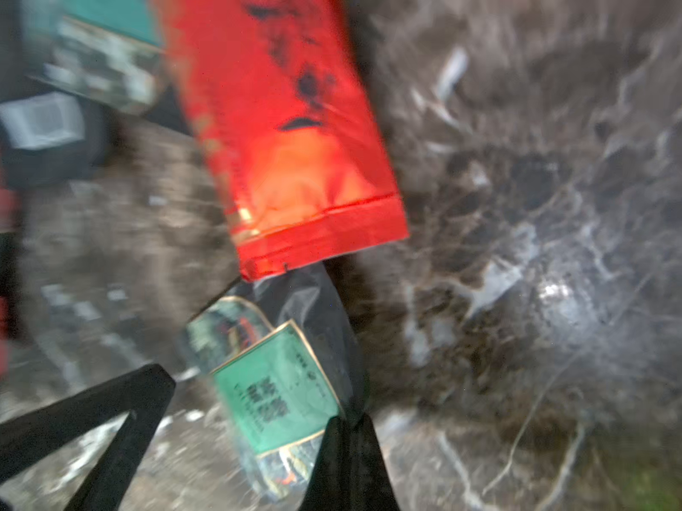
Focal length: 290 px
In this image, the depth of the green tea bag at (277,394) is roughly 9.6cm.
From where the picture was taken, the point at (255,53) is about 7.7cm away.
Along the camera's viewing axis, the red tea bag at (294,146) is 7.8cm out.
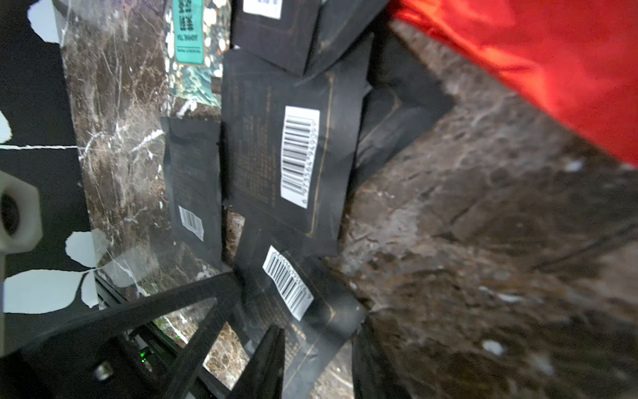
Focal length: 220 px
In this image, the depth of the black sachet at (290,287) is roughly 11.6cm.
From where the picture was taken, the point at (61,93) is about 37.4cm away.
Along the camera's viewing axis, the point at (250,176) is 11.5cm out.
